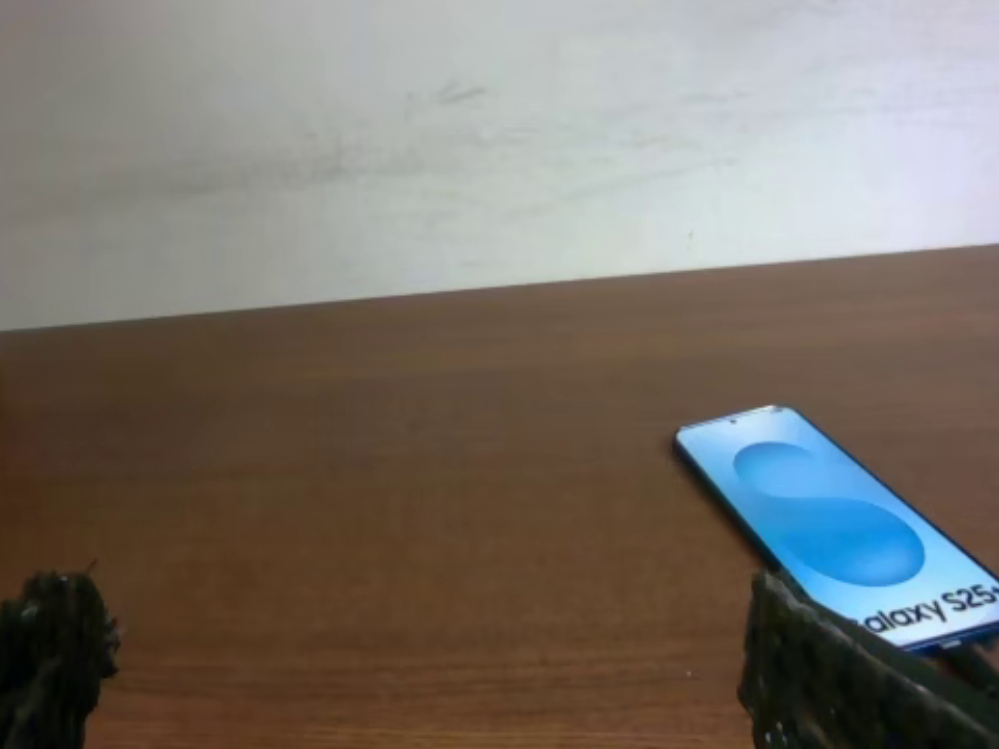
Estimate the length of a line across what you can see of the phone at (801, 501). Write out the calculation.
True size ≈ 15.6 cm
Edge pixels: (706, 422), (967, 640)
Size in the image = √((967 - 706)² + (640 - 422)²) = 340 px
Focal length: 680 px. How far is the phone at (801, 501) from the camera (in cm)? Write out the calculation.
Depth = focal length · true size / size in the image = 680 · 15.6 / 340 = 31.2 cm
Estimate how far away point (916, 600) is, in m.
0.271
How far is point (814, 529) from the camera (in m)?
0.310
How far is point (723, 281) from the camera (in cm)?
57.0
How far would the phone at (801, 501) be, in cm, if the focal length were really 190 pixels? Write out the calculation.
Depth = focal length · true size / size in the image = 190 · 15.6 / 340 = 8.7 cm
